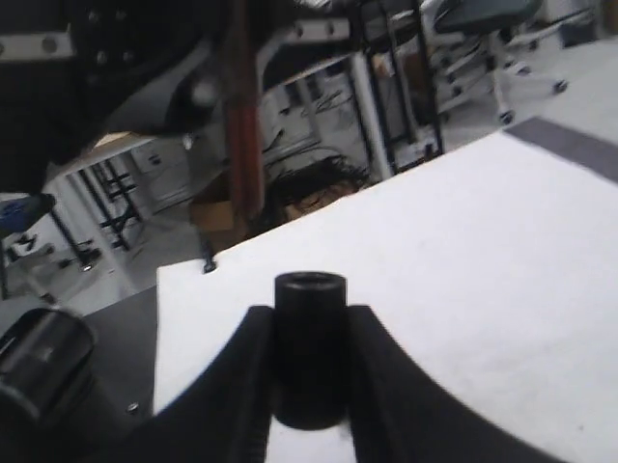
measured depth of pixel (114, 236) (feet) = 9
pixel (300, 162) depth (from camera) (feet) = 9
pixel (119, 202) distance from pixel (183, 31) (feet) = 10
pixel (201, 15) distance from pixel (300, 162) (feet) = 9
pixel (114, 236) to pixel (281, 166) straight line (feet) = 3
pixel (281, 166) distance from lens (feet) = 9
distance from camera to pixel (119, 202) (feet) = 10
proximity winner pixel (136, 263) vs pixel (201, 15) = pixel (201, 15)
